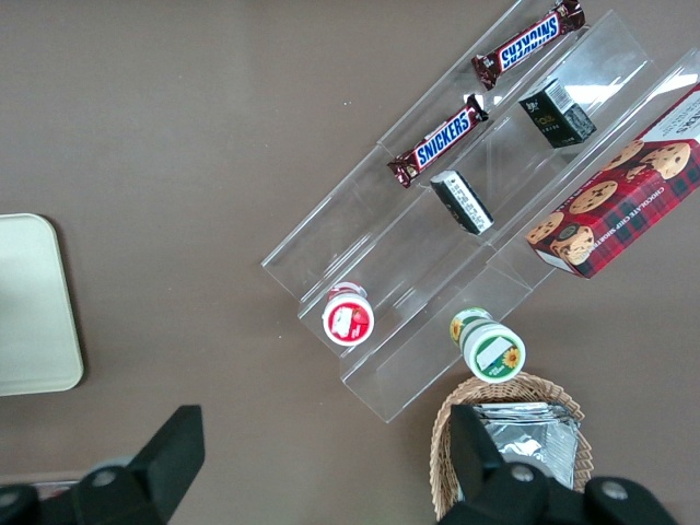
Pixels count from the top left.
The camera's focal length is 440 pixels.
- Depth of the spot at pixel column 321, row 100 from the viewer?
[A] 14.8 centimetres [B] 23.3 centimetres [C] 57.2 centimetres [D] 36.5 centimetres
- [C] 57.2 centimetres
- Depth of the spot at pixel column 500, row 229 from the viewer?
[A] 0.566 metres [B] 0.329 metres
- [A] 0.566 metres
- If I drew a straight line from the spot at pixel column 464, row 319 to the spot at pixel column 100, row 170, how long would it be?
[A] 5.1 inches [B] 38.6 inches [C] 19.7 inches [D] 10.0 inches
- [C] 19.7 inches
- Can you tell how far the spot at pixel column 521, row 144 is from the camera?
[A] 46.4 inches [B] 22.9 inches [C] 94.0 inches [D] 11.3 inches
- [B] 22.9 inches
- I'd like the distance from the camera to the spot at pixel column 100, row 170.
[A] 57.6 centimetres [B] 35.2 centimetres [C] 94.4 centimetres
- [A] 57.6 centimetres
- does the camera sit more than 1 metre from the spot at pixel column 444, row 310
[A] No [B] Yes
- [A] No
